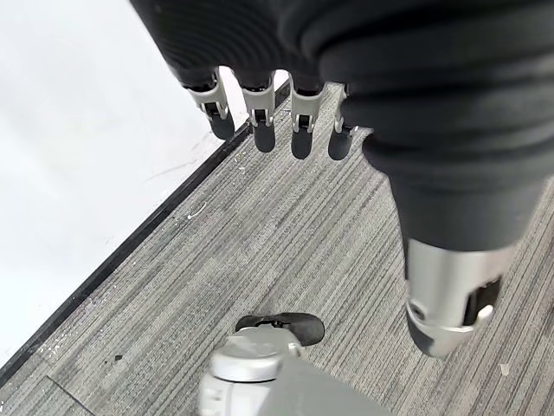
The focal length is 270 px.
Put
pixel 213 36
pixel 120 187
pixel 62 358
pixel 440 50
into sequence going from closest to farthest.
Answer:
pixel 440 50 < pixel 213 36 < pixel 120 187 < pixel 62 358

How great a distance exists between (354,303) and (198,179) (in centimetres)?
45.4

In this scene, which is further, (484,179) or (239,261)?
(239,261)

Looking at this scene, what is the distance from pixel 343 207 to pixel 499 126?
0.627 m

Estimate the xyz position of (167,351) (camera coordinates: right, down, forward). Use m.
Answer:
(-0.234, 0.259, 0.551)

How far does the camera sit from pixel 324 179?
67.1cm

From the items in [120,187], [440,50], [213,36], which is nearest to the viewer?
[440,50]

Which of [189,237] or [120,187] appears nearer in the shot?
[120,187]

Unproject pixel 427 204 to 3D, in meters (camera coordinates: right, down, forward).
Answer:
(0.032, -0.004, 0.061)

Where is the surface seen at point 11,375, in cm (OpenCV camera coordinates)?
(-51.5, 28.9, 50.5)

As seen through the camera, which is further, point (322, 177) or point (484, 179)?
point (322, 177)

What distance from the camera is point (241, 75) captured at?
116mm

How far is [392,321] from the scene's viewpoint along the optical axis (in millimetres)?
617

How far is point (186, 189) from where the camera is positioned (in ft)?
2.006

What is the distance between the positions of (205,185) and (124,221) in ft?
0.628

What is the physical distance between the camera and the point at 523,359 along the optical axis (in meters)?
0.636

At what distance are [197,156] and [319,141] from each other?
309 millimetres

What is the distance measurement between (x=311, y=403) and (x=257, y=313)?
0.415 m

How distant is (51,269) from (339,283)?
0.531 m

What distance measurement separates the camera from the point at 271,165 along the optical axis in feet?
2.168

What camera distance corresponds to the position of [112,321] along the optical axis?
550mm

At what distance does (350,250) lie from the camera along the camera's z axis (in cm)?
64.1

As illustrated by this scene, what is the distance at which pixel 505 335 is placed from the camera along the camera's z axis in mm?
643
